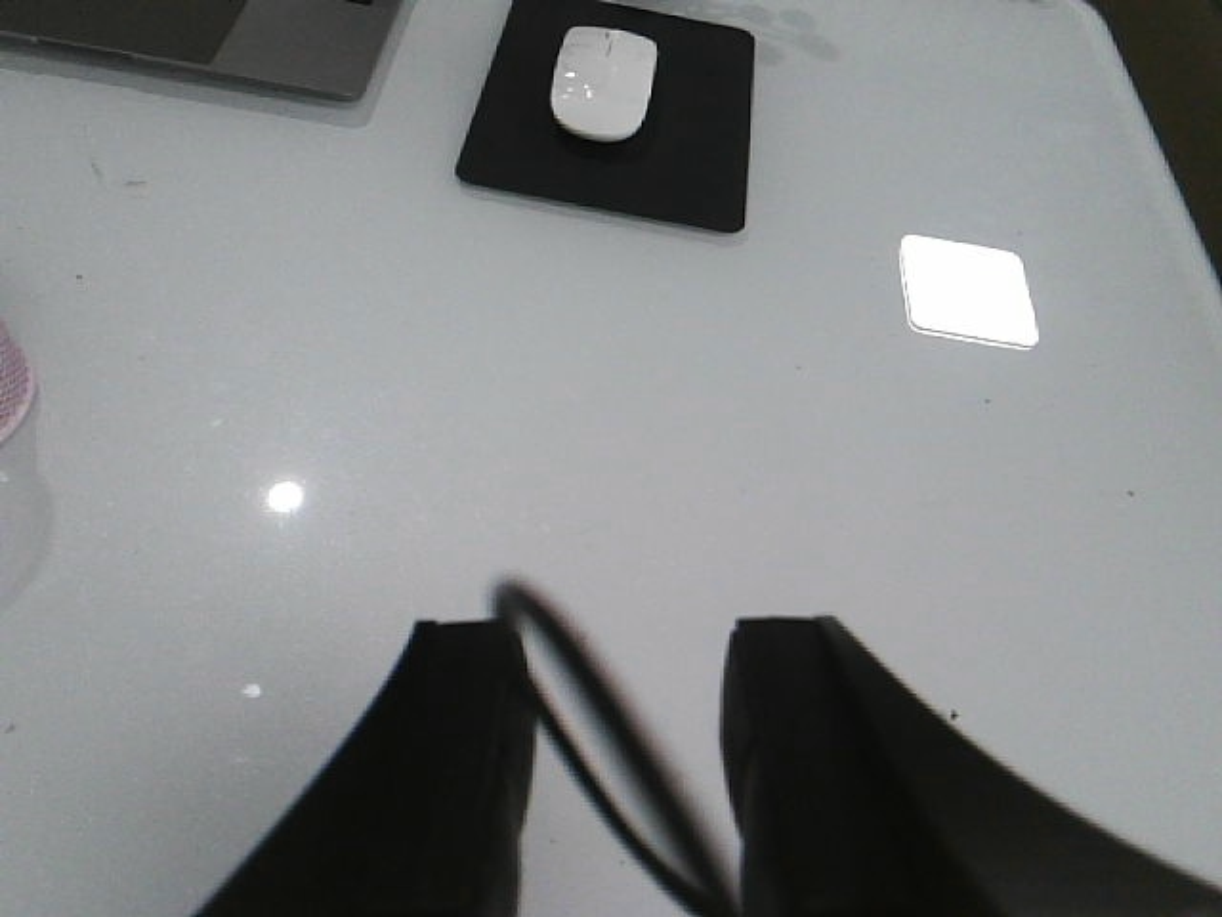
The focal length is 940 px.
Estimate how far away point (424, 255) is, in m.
0.48
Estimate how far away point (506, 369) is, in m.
0.45
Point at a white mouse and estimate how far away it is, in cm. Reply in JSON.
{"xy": [604, 83], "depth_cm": 55.7}
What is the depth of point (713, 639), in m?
0.38
